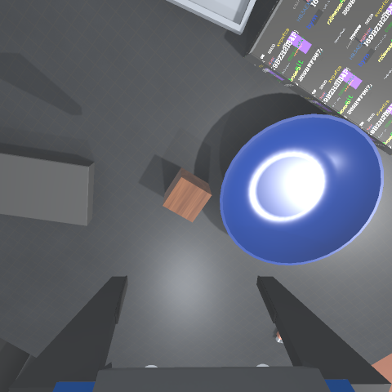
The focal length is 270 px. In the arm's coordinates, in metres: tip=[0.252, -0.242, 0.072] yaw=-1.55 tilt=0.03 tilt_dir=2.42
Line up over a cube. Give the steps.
Cube: pixel (187, 195)
Spot straight below the gripper: (187, 195)
Gap right in the image ≈ -0.001 m
Gap up in the image ≈ -0.001 m
Image right, in the arm's axes = (cos(yaw), sin(yaw)) = (cos(-1.55), sin(-1.55)) = (0.021, -1.000)
Image up, in the arm's axes = (-sin(yaw), cos(yaw)) = (1.000, 0.021)
Move = gap right · image right + gap up · image up = -0.001 · (0.021, -1.000) + (-0.001) · (1.000, 0.021) = (-0.001, 0.001) m
Target = tip + move = (0.252, -0.242) + (-0.001, 0.001) = (0.251, -0.241) m
Length of the move = √((-0.001)² + 0.001²) = 0.001 m
Lined up already (within 0.02 m)? 0.001 < 0.02, so yes
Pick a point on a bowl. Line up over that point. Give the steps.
Bowl: pixel (301, 189)
Spot straight below the gripper: (187, 195)
Gap right in the image ≈ 0.132 m
Gap up in the image ≈ -0.005 m, after correcting for the viewing angle (in raw pixels, the point is above the landing spot)
Image right, in the arm's axes = (cos(yaw), sin(yaw)) = (cos(-1.55), sin(-1.55)) = (0.021, -1.000)
Image up, in the arm's axes = (-sin(yaw), cos(yaw)) = (1.000, 0.021)
Move = gap right · image right + gap up · image up = 0.132 · (0.021, -1.000) + (-0.005) · (1.000, 0.021) = (-0.002, -0.132) m
Target = tip + move = (0.252, -0.242) + (-0.002, -0.132) = (0.250, -0.374) m
Length of the move = √((-0.002)² + (-0.132)²) = 0.132 m
Lined up already (within 0.02 m)? 0.132 ≥ 0.02, so no
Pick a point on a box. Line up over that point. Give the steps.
Box: pixel (30, 185)
Spot straight below the gripper: (187, 195)
Gap right in the image ≈ -0.169 m
Gap up in the image ≈ 0.003 m
Image right, in the arm's axes = (cos(yaw), sin(yaw)) = (cos(-1.55), sin(-1.55)) = (0.021, -1.000)
Image up, in the arm's axes = (-sin(yaw), cos(yaw)) = (1.000, 0.021)
Move = gap right · image right + gap up · image up = -0.169 · (0.021, -1.000) + 0.003 · (1.000, 0.021) = (-0.001, 0.169) m
Target = tip + move = (0.252, -0.242) + (-0.001, 0.169) = (0.251, -0.073) m
Length of the move = √((-0.001)² + 0.169²) = 0.169 m
Lined up already (within 0.02 m)? 0.169 ≥ 0.02, so no
